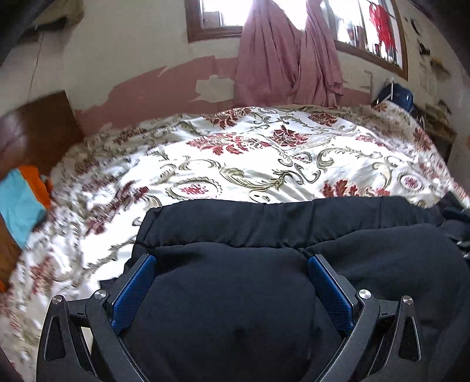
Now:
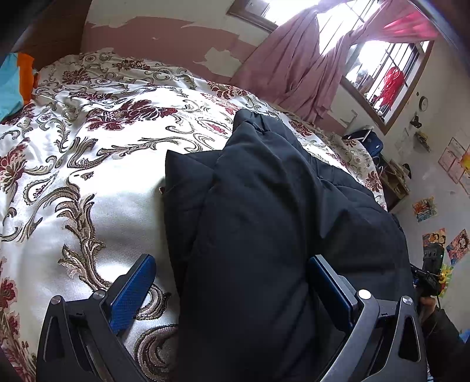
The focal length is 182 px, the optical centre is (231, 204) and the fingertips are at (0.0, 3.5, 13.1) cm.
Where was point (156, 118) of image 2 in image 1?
[129, 207]
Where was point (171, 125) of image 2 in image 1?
[138, 216]
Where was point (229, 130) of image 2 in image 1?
[210, 182]
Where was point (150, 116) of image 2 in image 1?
[126, 205]
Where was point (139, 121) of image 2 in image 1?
[118, 215]
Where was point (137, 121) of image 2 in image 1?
[116, 216]
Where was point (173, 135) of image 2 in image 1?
[135, 232]
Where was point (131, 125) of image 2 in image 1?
[111, 224]
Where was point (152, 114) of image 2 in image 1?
[128, 202]
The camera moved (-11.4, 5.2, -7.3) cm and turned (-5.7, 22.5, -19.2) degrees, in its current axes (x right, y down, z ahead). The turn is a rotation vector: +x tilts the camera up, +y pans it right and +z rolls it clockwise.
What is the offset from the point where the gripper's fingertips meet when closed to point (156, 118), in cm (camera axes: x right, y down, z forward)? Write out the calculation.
Match in image 1: (129, 207)
Lens distortion: noticeable, but triangulation still works here
Corrected for the turn = (129, 207) rotated by (5.7, -22.5, 19.2) degrees = (10, 123)
Parallax in x = 10 - 156 = -146 px
Pixels from centre = 10 - 231 = -221 px
Depth = (focal length * move right - pixels from centre * move ahead) / parallax = (182 * (-11.4) - (-221) * (-7.3)) / (-146) = (-2074.8 - 1613.3) / (-146) = -3688.1 / (-146) = 25.3 cm
Right of the camera ≈ -12.2 cm
Down from the camera ≈ -14.0 cm
Offset = (right, down, depth) - fingertips = (-12.2, -14.0, 25.3) - (0.0, 3.5, 13.1) = (-12.2, -17.5, 12.2) cm
Between the fingers? no
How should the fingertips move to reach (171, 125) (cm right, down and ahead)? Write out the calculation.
Match in image 1: (138, 216)
Lens distortion: noticeable, but triangulation still works here
Corrected for the turn = (138, 216) rotated by (5.7, -22.5, 19.2) degrees = (23, 141)
Parallax in x = 23 - 171 = -148 px
Pixels from centre = 23 - 231 = -208 px
Depth = (focal length * move right - pixels from centre * move ahead) / parallax = (182 * (-11.4) - (-208) * (-7.3)) / (-148) = (-2074.8 - 1518.4) / (-148) = -3593.2 / (-148) = 24.3 cm
Right of the camera ≈ -9.1 cm
Down from the camera ≈ -11.9 cm
Offset = (right, down, depth) - fingertips = (-9.1, -11.9, 24.3) - (0.0, 3.5, 13.1) = (-9.1, -15.4, 11.2) cm
Between the fingers? no
